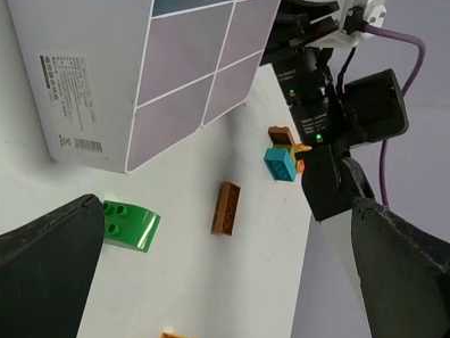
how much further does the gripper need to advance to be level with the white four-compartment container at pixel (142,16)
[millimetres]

Still 121 millimetres.

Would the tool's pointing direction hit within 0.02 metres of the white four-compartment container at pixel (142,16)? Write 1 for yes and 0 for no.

0

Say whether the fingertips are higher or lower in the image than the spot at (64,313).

The fingertips are higher in the image.

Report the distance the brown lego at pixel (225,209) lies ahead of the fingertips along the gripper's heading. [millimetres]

215 millimetres along the approach axis.

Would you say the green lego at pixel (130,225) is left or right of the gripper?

Left, no doubt.

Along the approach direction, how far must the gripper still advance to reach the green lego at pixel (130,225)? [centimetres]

Roughly 9.9 centimetres.

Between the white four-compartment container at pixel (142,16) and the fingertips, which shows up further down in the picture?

In the picture, the fingertips appear further down.

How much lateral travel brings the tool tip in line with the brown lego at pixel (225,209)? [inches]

0.6 inches to the left.

